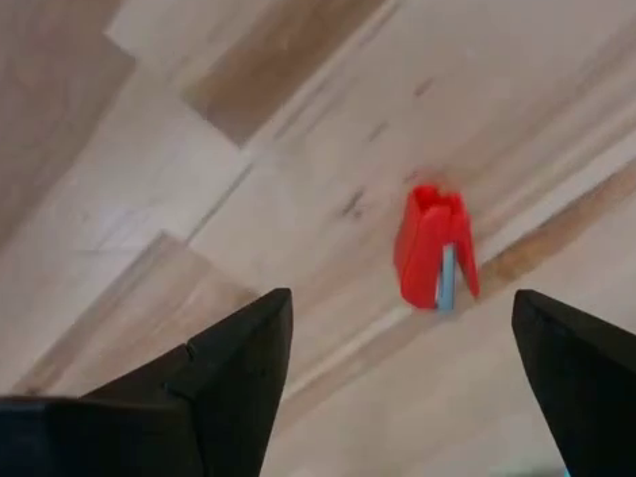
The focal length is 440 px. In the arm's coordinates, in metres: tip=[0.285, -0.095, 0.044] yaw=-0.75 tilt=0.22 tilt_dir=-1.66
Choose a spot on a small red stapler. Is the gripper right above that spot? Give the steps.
Small red stapler: pixel (436, 245)
Where the gripper would land: (374, 230)
Gap right in the picture ≈ 0.016 m
Gap up in the picture ≈ 0.004 m
Picture right, in the arm's axes = (cos(yaw), sin(yaw)) = (cos(-0.75), sin(-0.75)) = (0.732, -0.682)
Picture up, in the arm's axes = (-sin(yaw), cos(yaw)) = (0.682, 0.732)
Move = gap right × picture right + gap up × picture up = 0.016 × (0.732, -0.682) + 0.004 × (0.682, 0.732) = (0.014, -0.008) m
Target = tip + move = (0.285, -0.095) + (0.014, -0.008) = (0.299, -0.103) m
Length of the move = √(0.014² + (-0.008)²) = 0.016 m
Lined up (within 0.02 m)? 0.016 < 0.02, so yes
